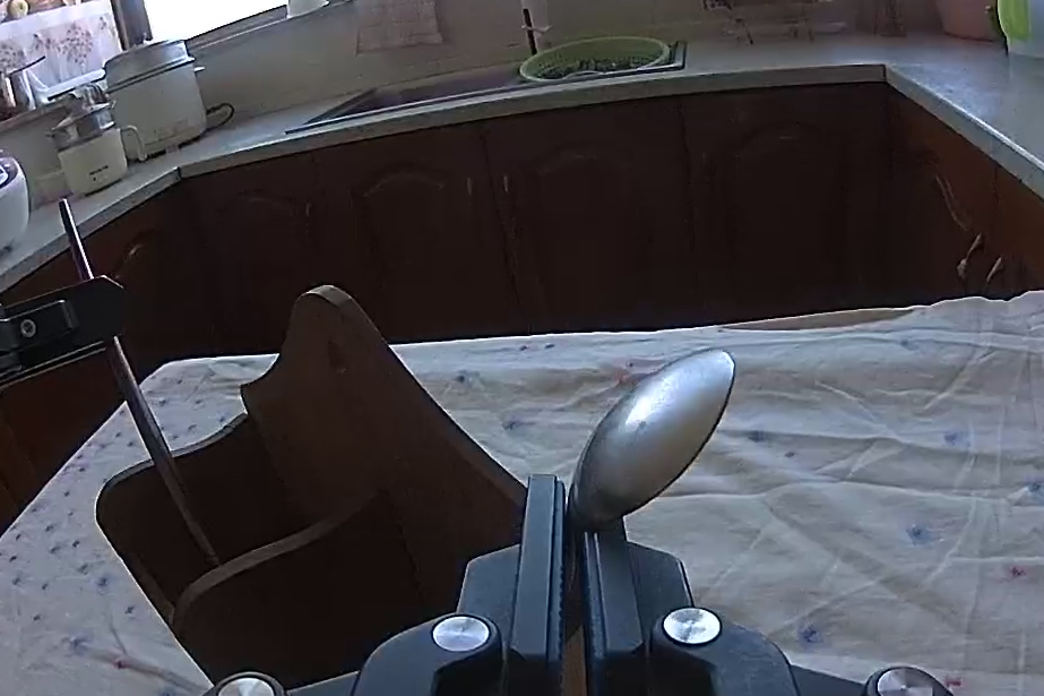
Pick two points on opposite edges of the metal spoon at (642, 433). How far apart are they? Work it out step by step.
True size ~ 1.6 cm
Edge pixels: (614, 405), (681, 472)
Size in pixels = sqrt((681 - 614)**2 + (472 - 405)**2) = 95 px
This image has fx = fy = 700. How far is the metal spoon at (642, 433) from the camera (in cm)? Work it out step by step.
Distance = focal length * true size / size in pixels = 700 * 1.6 / 95 = 11.8 cm
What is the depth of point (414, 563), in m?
0.164
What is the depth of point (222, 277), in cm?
146.4
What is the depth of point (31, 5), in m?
1.474
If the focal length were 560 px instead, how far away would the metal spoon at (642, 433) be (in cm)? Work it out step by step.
Distance = focal length * true size / size in pixels = 560 * 1.6 / 95 = 9.4 cm
